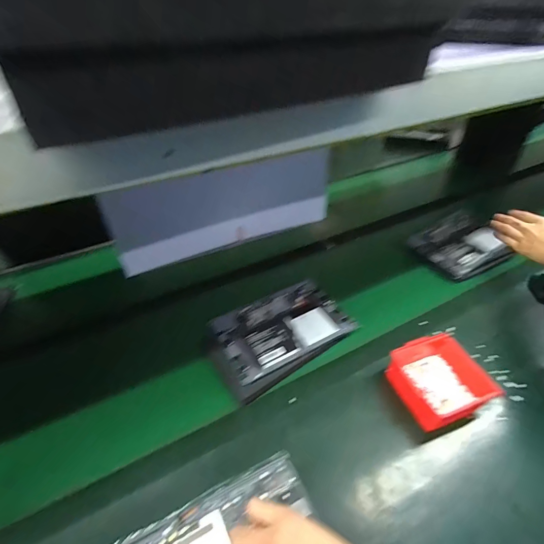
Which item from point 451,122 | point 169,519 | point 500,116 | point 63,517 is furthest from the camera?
point 451,122

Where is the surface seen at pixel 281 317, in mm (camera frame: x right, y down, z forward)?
(20, 95, 649)

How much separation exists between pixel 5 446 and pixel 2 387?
0.714ft

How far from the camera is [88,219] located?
1062 mm

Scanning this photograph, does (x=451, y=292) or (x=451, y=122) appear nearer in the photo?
(x=451, y=292)

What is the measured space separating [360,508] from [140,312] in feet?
2.167

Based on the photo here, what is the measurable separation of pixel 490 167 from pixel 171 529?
164.7 cm

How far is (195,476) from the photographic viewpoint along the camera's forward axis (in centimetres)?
45.2

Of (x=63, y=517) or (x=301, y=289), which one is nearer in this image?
(x=63, y=517)

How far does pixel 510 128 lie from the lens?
4.182 ft

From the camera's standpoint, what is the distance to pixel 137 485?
1.470 feet

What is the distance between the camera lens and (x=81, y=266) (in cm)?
93.8

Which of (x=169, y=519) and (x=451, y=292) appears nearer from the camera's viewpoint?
(x=169, y=519)

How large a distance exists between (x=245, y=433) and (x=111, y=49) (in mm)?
503

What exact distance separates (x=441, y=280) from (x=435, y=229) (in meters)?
0.199

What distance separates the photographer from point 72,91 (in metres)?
0.184

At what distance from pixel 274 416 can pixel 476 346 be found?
1.358ft

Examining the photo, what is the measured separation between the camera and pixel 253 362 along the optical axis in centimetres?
57.2

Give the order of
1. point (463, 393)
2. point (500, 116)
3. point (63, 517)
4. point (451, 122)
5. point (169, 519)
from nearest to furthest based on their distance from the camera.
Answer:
1. point (169, 519)
2. point (63, 517)
3. point (463, 393)
4. point (500, 116)
5. point (451, 122)

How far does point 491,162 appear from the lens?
52.98 inches

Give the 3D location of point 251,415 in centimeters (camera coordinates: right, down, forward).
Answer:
(-3.4, 23.7, 51.5)

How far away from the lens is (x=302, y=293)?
0.697 metres

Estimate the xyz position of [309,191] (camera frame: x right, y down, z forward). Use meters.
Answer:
(0.087, -0.188, 0.722)
